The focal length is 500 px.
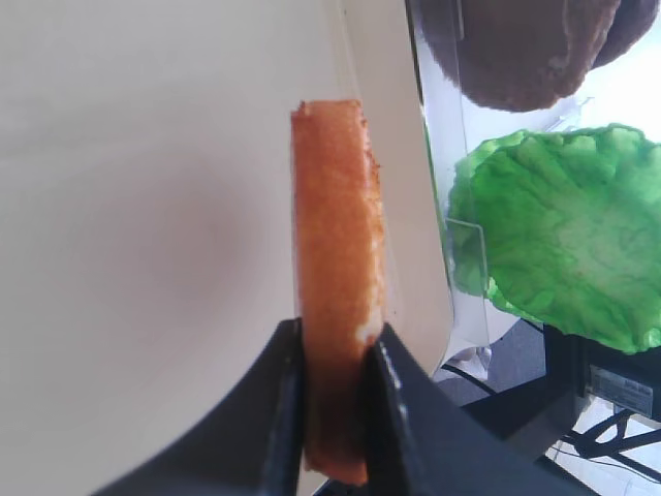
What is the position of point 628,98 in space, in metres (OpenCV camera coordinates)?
(0.234, -0.100, 0.402)

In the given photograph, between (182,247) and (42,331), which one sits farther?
(182,247)

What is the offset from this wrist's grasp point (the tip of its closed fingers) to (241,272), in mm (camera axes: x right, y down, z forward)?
(-36, -10, 73)

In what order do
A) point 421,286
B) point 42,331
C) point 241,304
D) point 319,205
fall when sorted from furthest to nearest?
point 421,286, point 241,304, point 42,331, point 319,205

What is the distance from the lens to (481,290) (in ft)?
0.929

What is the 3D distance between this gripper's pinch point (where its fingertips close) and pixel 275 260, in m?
0.087

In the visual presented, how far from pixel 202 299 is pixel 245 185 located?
0.045 meters

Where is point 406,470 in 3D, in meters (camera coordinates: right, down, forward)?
(0.009, 0.030, 0.063)

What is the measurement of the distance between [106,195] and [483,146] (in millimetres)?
175

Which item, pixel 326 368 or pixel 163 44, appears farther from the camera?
pixel 163 44

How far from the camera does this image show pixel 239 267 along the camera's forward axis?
193mm

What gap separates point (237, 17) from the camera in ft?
0.555

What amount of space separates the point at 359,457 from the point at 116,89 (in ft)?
0.399

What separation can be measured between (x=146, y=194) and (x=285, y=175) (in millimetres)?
54

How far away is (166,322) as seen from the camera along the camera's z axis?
0.179m

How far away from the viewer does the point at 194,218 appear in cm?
17.7

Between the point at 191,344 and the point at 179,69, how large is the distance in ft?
0.318

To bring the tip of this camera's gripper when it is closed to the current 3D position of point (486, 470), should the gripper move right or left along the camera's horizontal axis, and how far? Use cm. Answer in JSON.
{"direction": "right", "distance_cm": 1.8}

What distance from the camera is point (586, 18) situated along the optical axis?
15.5 centimetres

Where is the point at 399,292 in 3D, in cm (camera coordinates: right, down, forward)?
(3.5, 3.5, 26.0)

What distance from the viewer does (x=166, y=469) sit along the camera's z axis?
0.063 m

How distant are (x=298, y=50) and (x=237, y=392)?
0.453ft

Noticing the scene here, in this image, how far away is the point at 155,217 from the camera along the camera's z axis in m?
0.168

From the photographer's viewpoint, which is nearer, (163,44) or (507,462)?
(507,462)

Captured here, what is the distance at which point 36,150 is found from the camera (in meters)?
0.142

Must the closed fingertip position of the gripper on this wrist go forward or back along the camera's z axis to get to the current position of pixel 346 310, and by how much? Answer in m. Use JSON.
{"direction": "back", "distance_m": 0.027}

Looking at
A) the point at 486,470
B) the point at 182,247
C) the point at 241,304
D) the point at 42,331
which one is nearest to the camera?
the point at 486,470
